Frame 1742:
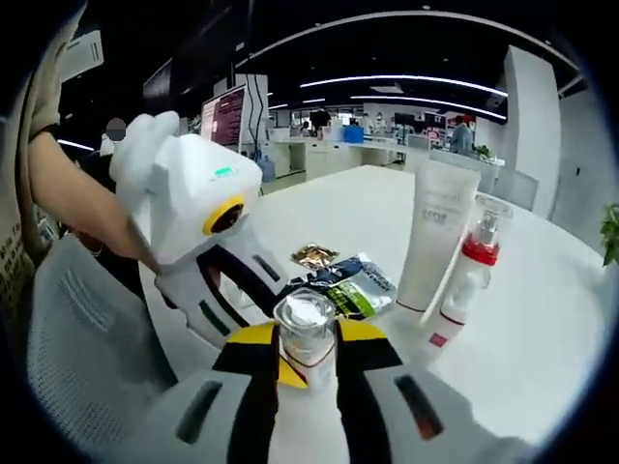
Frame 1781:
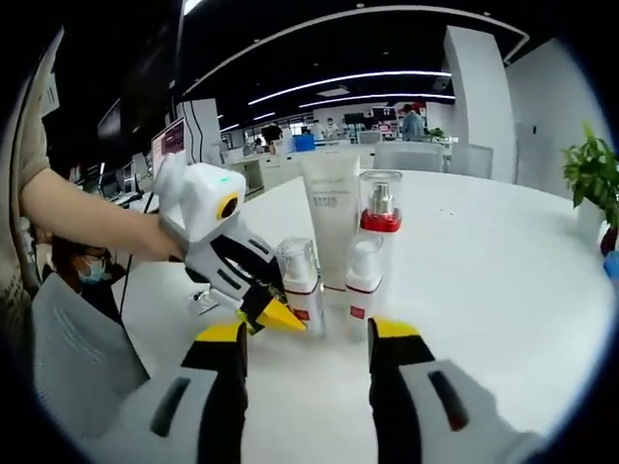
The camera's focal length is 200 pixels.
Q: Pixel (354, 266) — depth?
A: Roughly 16.1 cm from the viewpoint.
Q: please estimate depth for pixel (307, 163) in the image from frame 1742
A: 304.9 cm from the camera.
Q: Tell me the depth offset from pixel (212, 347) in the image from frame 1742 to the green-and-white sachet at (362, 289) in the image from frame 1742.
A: Around 7.7 cm deeper.
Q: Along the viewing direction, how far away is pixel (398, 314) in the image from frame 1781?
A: About 22.0 cm.
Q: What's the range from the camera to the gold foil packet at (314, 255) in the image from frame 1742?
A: 35.1 cm.
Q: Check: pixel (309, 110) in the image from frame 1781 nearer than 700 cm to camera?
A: yes
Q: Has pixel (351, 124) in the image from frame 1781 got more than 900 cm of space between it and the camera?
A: no
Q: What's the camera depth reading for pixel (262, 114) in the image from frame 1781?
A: 504.4 cm.
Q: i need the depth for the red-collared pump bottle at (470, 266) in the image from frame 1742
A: 12.5 cm from the camera.
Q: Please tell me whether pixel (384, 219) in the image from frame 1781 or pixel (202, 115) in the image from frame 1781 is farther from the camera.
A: Farther: pixel (202, 115) in the image from frame 1781
